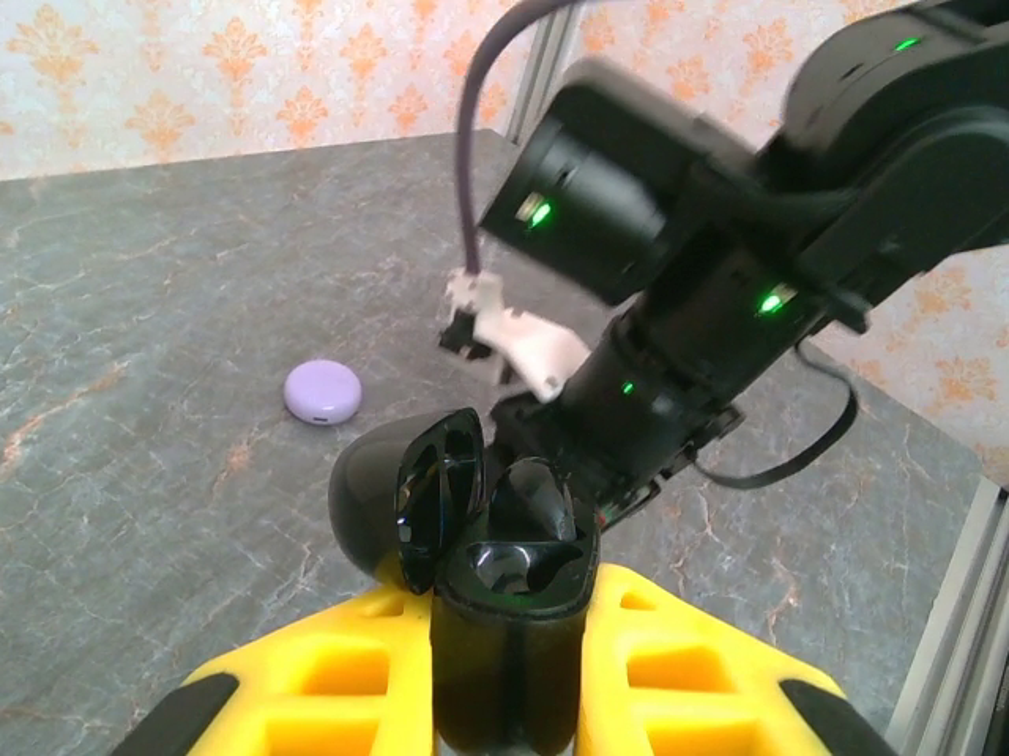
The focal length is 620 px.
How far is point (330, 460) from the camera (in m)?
0.382
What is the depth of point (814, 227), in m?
0.179
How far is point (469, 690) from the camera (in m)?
0.073
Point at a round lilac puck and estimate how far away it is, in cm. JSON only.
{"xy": [320, 386], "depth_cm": 39.8}
